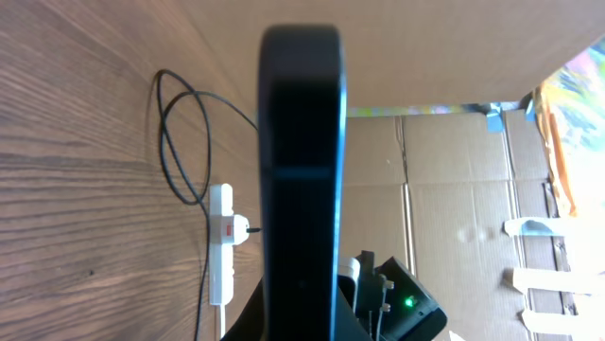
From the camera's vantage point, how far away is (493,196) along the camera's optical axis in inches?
34.75

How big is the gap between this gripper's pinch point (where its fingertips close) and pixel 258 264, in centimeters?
82.9

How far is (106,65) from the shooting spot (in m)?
0.296

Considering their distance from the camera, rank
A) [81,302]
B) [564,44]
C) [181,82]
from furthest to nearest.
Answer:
[564,44] > [181,82] > [81,302]

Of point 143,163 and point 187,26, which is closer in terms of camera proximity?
point 143,163

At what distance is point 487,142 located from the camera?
0.907m

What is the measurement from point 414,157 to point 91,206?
0.839 m

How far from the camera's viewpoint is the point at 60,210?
238 mm

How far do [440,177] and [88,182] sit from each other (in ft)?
2.858

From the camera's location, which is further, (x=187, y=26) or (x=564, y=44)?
(x=564, y=44)

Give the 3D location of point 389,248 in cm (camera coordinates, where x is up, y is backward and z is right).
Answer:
(-22.4, -89.1, 25.1)

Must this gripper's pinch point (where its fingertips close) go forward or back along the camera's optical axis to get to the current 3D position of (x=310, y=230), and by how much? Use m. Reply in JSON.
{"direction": "back", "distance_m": 0.039}

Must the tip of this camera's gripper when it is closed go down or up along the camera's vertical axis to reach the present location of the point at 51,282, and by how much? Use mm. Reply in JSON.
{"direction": "down", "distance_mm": 49}

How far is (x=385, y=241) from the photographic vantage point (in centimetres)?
89.5

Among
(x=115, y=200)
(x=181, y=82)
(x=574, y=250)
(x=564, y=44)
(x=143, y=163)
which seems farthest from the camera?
(x=574, y=250)

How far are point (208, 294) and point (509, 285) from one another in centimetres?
81.1

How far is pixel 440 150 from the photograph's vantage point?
917mm

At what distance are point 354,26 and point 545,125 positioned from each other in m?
0.732

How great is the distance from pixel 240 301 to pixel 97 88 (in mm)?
298

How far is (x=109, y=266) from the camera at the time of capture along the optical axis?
0.942 ft

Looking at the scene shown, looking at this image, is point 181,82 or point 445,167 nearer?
point 181,82

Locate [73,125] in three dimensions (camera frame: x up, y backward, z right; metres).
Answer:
(0.038, -0.253, -0.191)

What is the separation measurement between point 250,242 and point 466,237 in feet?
1.997

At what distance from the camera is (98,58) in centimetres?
28.7

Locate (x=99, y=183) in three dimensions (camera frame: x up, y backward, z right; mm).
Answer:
(-11, -280, -187)

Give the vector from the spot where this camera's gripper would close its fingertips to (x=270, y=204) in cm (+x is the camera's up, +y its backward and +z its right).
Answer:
(2.8, 4.1, -0.5)

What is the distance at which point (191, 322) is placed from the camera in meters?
0.447
